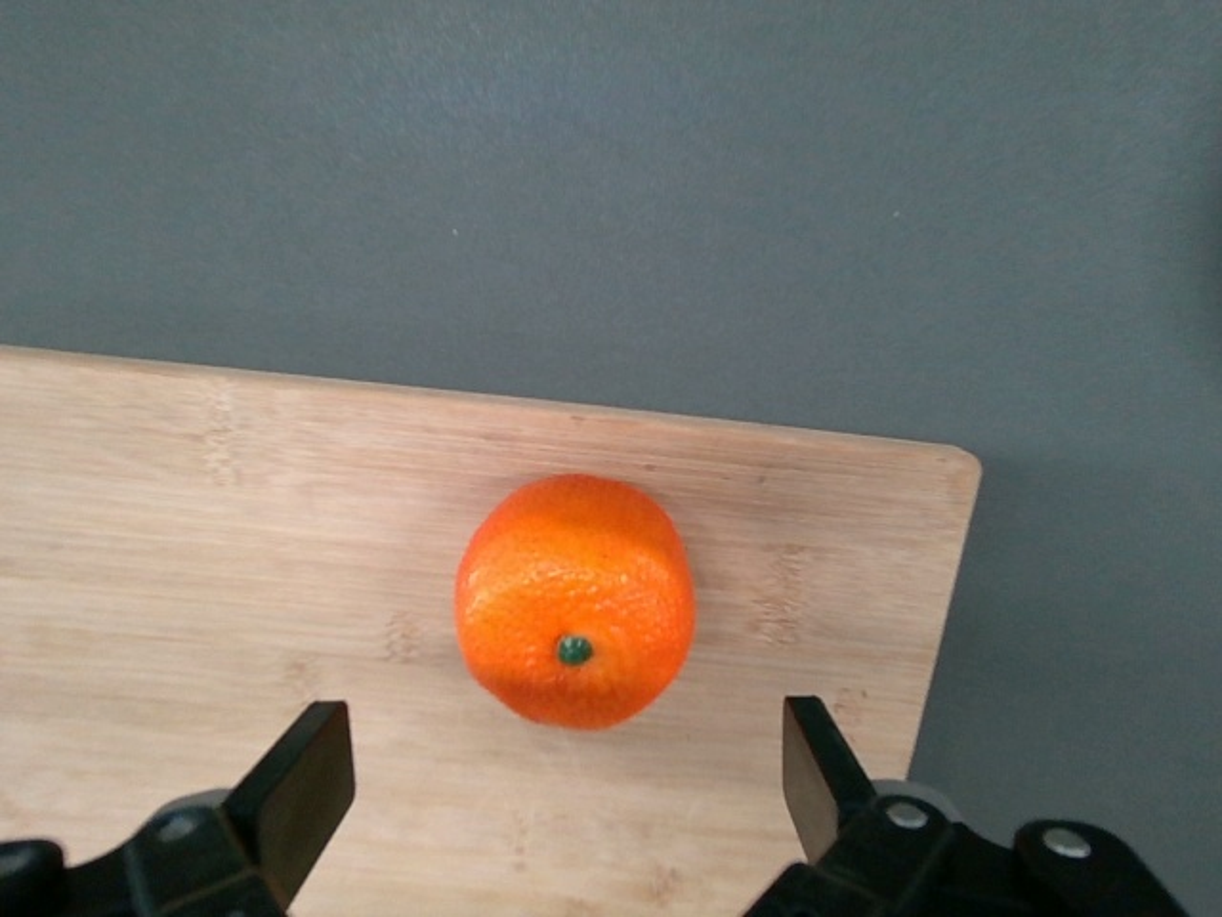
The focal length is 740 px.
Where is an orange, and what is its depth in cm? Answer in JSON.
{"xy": [575, 597], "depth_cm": 18.6}
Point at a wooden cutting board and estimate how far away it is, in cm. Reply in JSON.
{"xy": [231, 545], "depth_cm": 24.0}
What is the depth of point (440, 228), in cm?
22.7
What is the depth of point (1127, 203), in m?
0.226
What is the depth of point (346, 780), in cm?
14.9
